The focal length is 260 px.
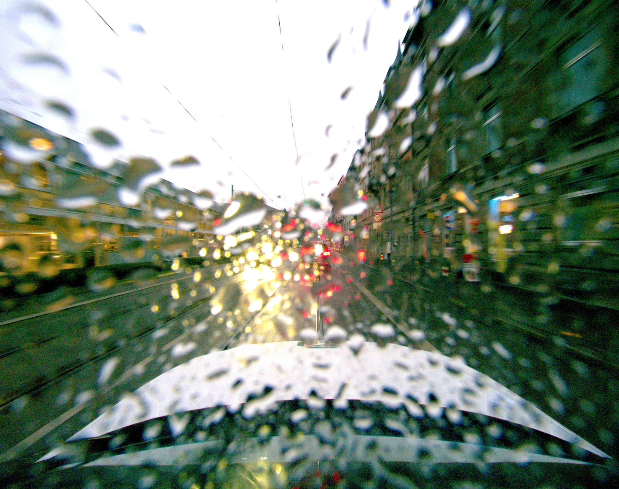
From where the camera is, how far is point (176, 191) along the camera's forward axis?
955 inches

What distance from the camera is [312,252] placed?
1486cm

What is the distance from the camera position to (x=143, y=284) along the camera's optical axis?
33.9 ft

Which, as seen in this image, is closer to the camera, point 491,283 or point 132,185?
point 491,283

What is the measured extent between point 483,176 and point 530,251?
3788 mm

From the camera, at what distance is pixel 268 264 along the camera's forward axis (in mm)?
20435

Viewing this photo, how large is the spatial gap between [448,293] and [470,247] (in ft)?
16.5

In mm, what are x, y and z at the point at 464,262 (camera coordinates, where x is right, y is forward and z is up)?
(5935, 9686, -695)

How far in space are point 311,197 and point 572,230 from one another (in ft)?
44.7

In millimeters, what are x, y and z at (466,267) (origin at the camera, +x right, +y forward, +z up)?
(5998, 9628, -882)

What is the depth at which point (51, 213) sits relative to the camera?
509 inches

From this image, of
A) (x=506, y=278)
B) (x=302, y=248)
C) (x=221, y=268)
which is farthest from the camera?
(x=221, y=268)

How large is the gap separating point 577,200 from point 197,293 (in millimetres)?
12333

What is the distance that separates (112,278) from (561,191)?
1575 cm

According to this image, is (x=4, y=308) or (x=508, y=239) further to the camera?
(x=508, y=239)

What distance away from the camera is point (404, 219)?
1948 centimetres

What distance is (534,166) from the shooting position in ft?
25.6

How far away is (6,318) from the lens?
545 centimetres

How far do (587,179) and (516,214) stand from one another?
2088mm

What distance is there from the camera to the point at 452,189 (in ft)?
41.3

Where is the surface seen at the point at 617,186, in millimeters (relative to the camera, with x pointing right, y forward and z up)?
(6855, 5552, 1285)

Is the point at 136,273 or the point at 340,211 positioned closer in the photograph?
the point at 136,273

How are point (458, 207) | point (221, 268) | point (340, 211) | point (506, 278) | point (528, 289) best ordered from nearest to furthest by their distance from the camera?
point (528, 289) < point (506, 278) < point (458, 207) < point (221, 268) < point (340, 211)
